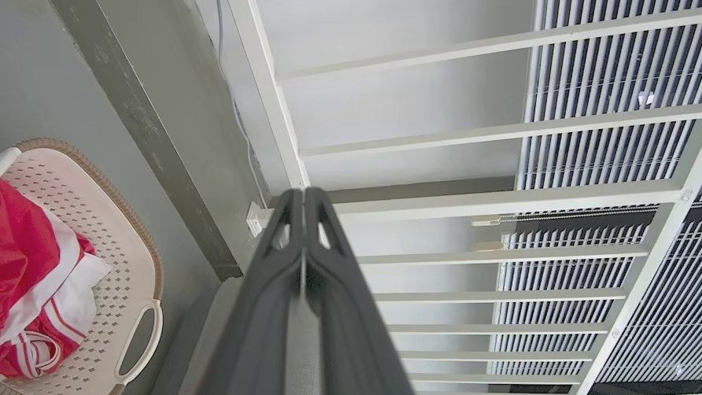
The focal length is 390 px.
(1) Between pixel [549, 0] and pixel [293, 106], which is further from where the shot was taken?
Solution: pixel [293, 106]
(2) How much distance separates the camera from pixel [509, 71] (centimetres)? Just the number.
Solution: 97.6
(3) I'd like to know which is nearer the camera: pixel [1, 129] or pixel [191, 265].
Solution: pixel [1, 129]
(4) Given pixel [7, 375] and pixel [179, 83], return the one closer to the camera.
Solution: pixel [7, 375]
